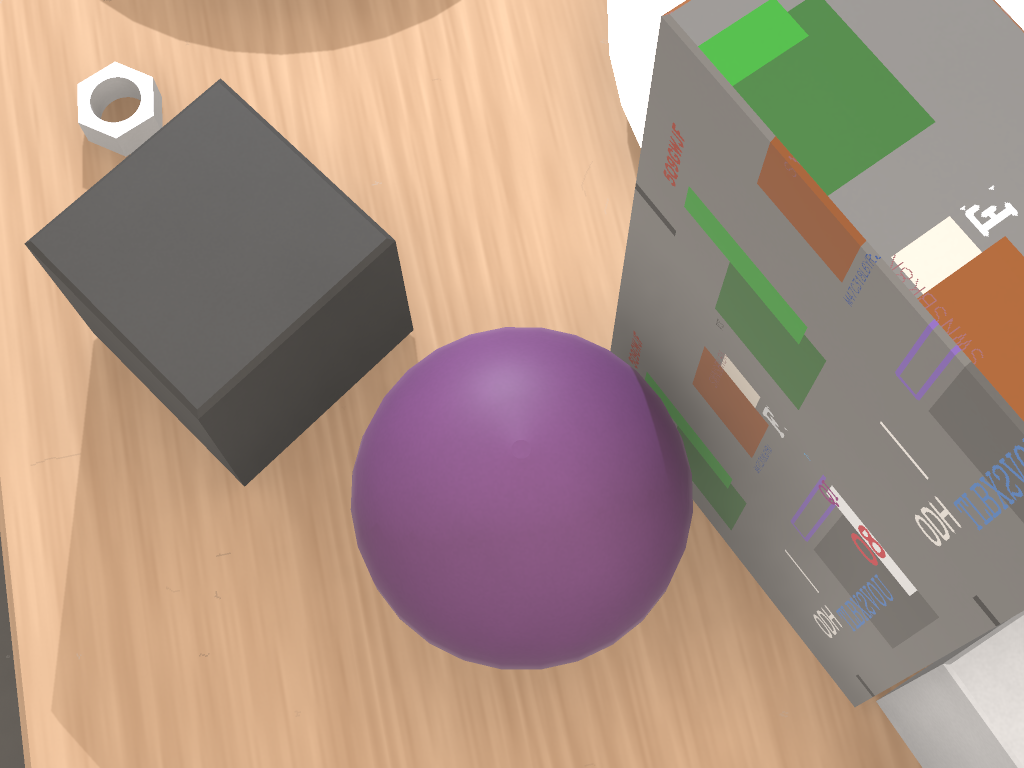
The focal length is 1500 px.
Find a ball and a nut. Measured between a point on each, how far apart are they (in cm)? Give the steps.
Ball: at (522, 498), depth: about 28.5 cm
Nut: at (111, 90), depth: about 39.0 cm
Gap in the image plane: about 14.4 cm
Depth gap = 39.0 - 28.5 = 10.5 cm
Straight-line distance = sqrt(gap in the image plane^2 + depth gap^2) = sqrt(14.4^2 + 10.5^2) = 17.8 cm
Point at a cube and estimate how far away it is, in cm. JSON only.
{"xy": [230, 279], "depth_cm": 31.7}
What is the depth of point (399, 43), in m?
0.399
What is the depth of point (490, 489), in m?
0.286
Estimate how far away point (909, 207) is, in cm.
20.1
